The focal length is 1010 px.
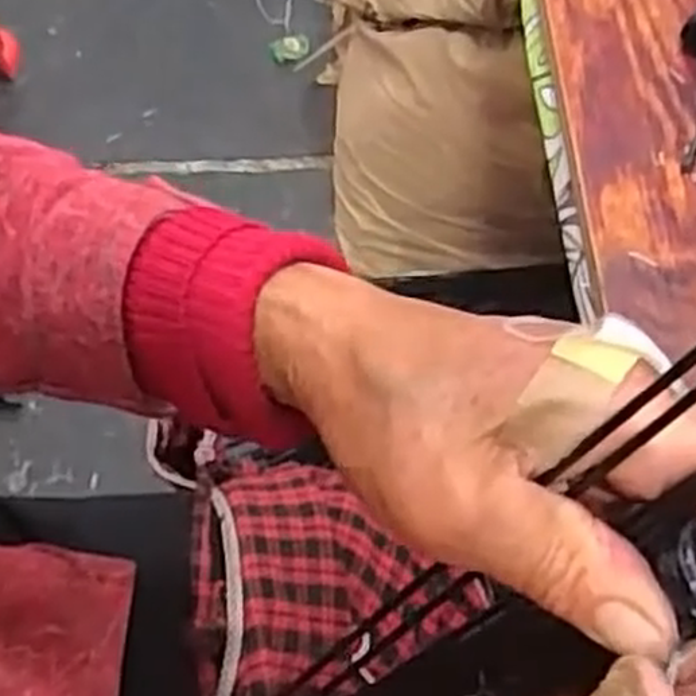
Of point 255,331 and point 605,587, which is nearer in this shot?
point 605,587

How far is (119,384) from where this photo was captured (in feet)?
1.079

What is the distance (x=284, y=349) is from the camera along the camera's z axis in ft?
0.882

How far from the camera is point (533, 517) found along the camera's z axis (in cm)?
23.3

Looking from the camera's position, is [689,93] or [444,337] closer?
[444,337]

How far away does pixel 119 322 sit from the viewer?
0.300 m

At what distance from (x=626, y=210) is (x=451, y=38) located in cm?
60.6

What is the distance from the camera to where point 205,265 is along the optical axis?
0.282m

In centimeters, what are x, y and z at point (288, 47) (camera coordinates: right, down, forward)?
(-9.2, -46.3, 150.9)

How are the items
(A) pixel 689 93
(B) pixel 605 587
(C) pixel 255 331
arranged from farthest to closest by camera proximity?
(A) pixel 689 93 → (C) pixel 255 331 → (B) pixel 605 587

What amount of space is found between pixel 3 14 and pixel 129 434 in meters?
0.767

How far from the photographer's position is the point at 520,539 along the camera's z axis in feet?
0.763

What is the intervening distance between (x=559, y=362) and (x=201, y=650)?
33.8 centimetres

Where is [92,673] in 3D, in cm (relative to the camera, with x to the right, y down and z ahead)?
(-10.8, 13.5, 45.5)

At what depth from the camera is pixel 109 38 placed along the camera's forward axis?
1585 millimetres

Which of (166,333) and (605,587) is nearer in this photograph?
(605,587)

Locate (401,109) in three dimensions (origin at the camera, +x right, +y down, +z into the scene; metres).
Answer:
(0.061, -0.271, 1.119)

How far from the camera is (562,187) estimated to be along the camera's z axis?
49.4cm

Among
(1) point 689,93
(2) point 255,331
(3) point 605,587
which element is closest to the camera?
(3) point 605,587

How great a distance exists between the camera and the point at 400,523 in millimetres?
234

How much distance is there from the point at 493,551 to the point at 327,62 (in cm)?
133.7

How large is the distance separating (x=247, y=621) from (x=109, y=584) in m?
0.069

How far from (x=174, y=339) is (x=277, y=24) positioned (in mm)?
1348
